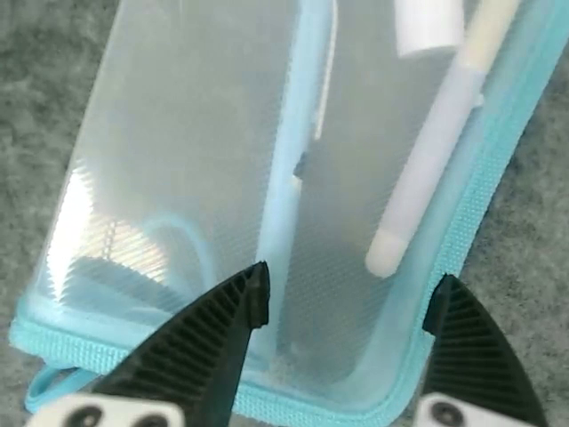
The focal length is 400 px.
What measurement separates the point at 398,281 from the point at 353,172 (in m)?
0.044

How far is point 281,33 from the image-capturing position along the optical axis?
0.131 meters

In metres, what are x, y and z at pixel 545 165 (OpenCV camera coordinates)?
(0.091, -0.018, 0.145)

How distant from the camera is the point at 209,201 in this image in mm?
139

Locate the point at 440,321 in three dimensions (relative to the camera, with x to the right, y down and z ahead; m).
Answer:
(0.038, 0.028, 0.103)

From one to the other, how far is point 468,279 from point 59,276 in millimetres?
148

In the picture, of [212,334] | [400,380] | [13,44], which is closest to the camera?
[212,334]

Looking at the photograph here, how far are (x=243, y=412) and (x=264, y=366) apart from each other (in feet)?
0.057

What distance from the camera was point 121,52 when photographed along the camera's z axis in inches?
5.05

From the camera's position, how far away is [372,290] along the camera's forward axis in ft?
0.489

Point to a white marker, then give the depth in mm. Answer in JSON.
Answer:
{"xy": [436, 168], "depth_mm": 142}

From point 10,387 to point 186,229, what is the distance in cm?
9.0

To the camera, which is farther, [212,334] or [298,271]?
[298,271]

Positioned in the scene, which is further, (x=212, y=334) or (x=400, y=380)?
(x=400, y=380)

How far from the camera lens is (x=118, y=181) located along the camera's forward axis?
13.6cm

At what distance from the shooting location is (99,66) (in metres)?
0.128

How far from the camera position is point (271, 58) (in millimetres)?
132

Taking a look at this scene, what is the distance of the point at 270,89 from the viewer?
0.134m
